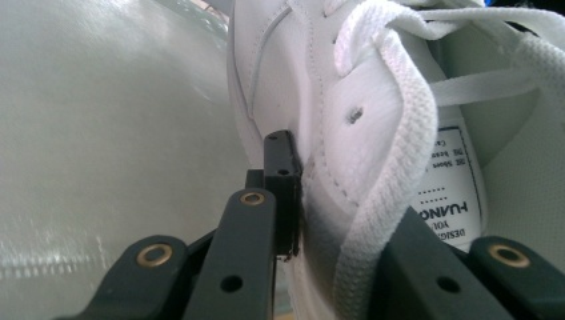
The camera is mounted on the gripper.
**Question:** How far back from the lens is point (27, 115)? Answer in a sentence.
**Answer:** The distance from the camera to point (27, 115) is 13.9 cm.

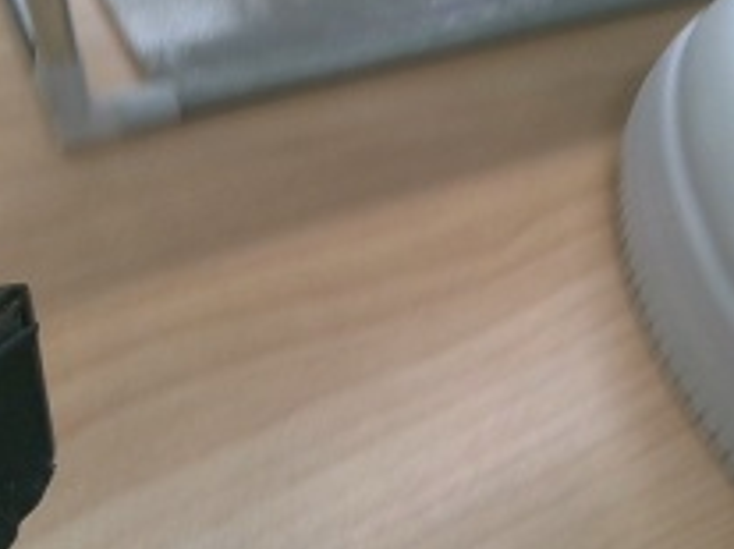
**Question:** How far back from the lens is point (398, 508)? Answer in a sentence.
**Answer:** The distance from the camera to point (398, 508) is 15.9 cm.

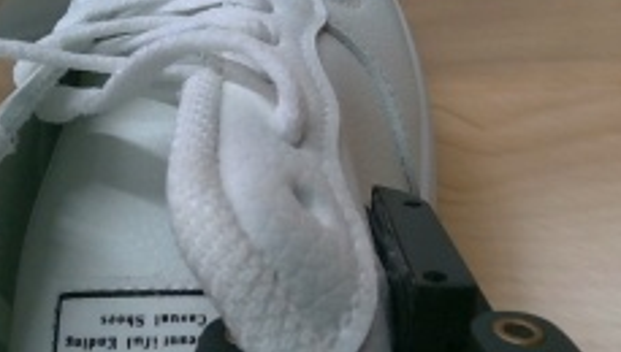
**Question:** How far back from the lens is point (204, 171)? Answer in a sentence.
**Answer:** The distance from the camera to point (204, 171) is 8.0 cm.

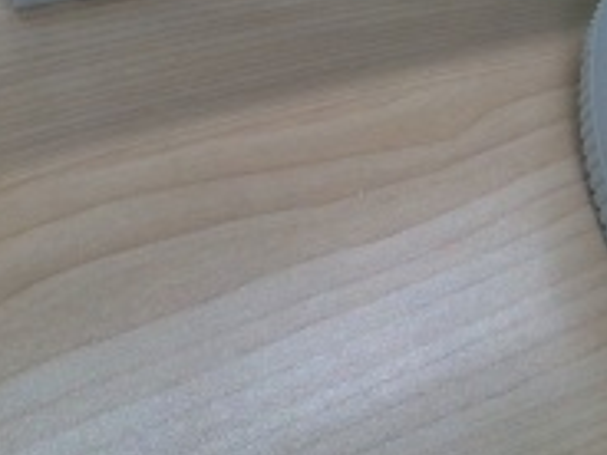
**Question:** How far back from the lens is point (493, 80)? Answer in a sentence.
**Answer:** The distance from the camera to point (493, 80) is 21.1 cm.

